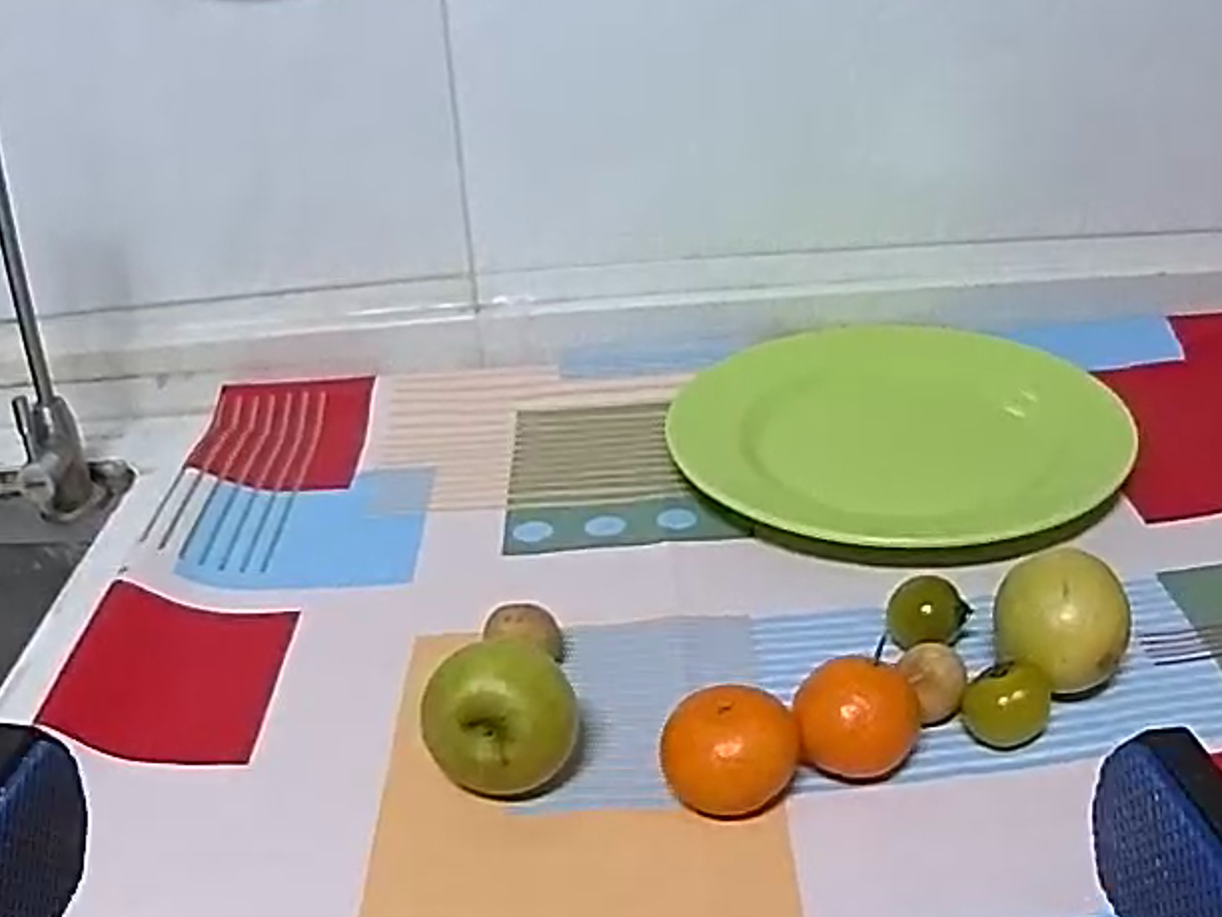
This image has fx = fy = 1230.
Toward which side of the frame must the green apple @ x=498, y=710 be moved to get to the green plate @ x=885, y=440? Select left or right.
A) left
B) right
B
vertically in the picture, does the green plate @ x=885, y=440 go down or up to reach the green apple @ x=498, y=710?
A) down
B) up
A
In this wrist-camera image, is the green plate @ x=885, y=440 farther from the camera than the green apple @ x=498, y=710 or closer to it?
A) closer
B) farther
B
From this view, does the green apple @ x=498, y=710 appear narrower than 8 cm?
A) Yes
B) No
A
